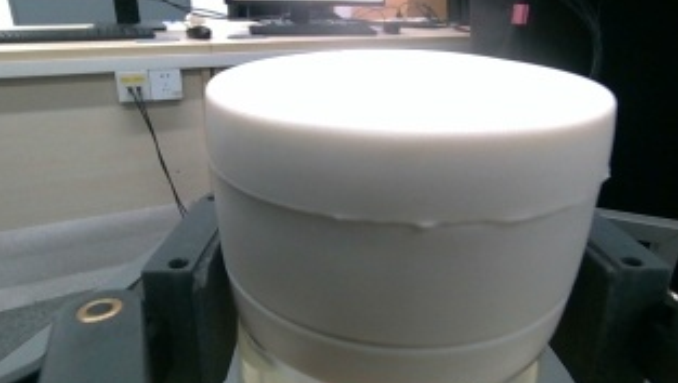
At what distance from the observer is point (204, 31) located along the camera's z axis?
1452mm

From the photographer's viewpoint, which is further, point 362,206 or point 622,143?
point 622,143

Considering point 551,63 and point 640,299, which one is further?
point 551,63

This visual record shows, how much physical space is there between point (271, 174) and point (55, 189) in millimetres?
1522

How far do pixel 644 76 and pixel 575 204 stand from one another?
1.492 m

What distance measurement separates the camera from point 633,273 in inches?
2.77

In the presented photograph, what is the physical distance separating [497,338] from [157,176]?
4.968 feet

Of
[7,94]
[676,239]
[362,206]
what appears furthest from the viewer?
[7,94]

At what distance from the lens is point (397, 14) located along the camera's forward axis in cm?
200.0

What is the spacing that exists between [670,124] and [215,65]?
127.4cm

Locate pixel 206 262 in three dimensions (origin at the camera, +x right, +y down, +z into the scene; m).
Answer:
(-0.021, 0.011, 0.075)

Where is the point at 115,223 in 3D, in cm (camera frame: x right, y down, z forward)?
(-69.2, 10.1, 145.9)

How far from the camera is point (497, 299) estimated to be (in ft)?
0.199

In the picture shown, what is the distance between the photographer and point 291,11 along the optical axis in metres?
1.781

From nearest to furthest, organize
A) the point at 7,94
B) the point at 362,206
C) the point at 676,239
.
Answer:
the point at 362,206 → the point at 676,239 → the point at 7,94

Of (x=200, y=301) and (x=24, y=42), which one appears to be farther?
(x=24, y=42)

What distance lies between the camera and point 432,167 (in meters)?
0.051

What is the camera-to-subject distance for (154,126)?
1395 mm

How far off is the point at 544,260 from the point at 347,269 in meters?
0.026

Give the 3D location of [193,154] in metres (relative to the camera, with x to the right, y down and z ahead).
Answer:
(-0.455, -0.116, 1.479)

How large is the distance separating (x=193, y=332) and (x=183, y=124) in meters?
1.448

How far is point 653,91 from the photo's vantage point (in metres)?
1.265

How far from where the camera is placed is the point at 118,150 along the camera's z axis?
137.9 centimetres
